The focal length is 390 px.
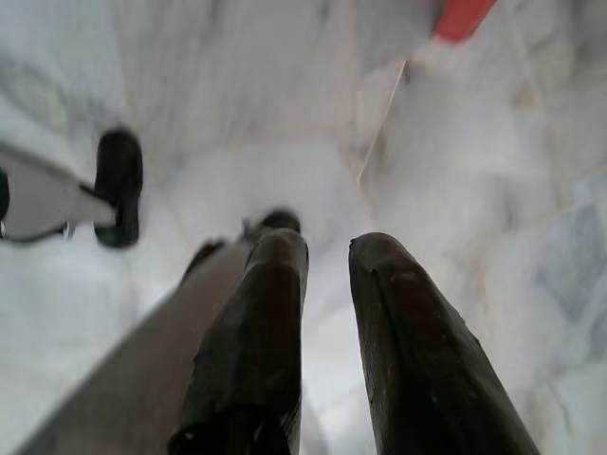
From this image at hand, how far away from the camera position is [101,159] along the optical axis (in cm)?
58.0

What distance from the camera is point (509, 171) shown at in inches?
24.52

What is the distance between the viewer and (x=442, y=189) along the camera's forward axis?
62.6cm

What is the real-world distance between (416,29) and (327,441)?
28.00 inches

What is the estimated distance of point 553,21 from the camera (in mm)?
595

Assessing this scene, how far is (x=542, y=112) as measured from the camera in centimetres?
61.2

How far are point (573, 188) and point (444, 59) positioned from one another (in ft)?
0.99

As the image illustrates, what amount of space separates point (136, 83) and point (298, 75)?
10.27 inches

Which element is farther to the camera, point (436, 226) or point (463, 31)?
point (436, 226)

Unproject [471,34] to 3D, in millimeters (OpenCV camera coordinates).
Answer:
(264, -289, 587)

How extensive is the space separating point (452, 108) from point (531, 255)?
28.1 centimetres

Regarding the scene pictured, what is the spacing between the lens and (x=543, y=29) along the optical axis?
0.60m

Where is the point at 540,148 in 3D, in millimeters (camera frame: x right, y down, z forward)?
(389, -119, 618)

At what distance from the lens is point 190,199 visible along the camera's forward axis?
634 millimetres

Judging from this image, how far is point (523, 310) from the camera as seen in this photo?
65.0 cm

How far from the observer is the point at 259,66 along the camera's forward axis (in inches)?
23.81

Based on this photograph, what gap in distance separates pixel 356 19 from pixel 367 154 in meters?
0.21

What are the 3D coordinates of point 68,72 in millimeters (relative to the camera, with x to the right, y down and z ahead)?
(-374, -240, 614)

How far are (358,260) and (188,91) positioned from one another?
0.60m
